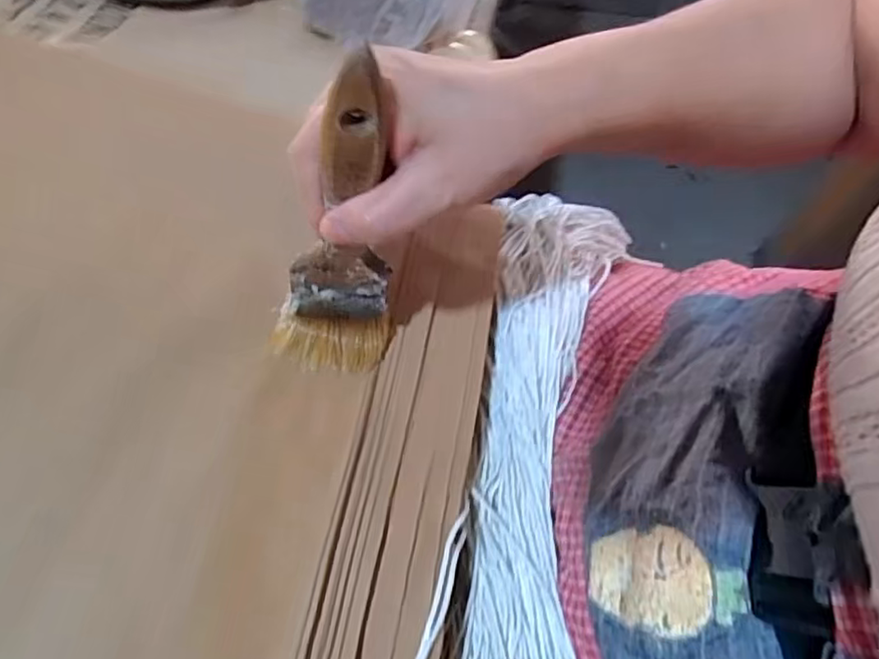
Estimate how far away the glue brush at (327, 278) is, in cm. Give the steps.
Edges: (370, 47), (302, 361)
Actual span across the view ≈ 13.3 cm
Span in the image = √((370 - 302)² + (361 - 47)²) = 321 px
Focal length ≈ 620 px
Distance from the camera = focal length × actual span / span in the image = 620 × 13.3 / 321 = 25.7 cm
